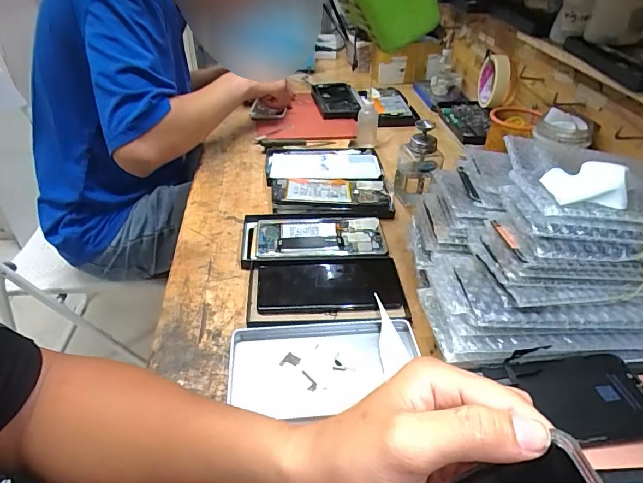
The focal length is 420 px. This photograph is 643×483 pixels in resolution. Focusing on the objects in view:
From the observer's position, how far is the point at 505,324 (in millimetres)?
333

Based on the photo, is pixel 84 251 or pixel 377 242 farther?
pixel 84 251

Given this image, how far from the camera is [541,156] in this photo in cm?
43.1

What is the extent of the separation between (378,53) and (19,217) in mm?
1246

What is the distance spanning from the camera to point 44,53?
0.66 metres

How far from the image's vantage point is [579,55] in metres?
0.53

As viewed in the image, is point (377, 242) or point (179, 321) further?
point (377, 242)

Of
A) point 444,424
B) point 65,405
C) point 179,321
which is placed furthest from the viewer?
point 179,321

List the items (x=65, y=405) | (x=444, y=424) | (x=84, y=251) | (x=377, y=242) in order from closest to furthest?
(x=444, y=424)
(x=65, y=405)
(x=377, y=242)
(x=84, y=251)

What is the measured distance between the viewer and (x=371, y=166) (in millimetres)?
673

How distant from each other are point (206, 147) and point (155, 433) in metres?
0.56

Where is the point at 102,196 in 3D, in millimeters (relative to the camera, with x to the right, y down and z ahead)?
(-378, -77, 730)

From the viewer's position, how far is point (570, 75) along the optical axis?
0.60 metres

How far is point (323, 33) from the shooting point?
3.424 feet

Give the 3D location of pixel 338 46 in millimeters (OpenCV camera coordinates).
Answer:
(43, -507, 1100)

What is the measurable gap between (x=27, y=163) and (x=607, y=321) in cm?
148.1

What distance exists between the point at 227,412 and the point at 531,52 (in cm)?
69.8

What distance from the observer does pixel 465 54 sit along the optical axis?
35.05 inches

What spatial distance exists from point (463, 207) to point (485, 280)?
85mm

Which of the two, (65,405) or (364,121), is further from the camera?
(364,121)

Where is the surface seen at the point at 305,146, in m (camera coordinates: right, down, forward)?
(-0.028, -0.173, 0.765)

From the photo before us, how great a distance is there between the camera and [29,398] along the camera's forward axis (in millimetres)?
301

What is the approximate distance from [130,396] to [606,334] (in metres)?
0.37
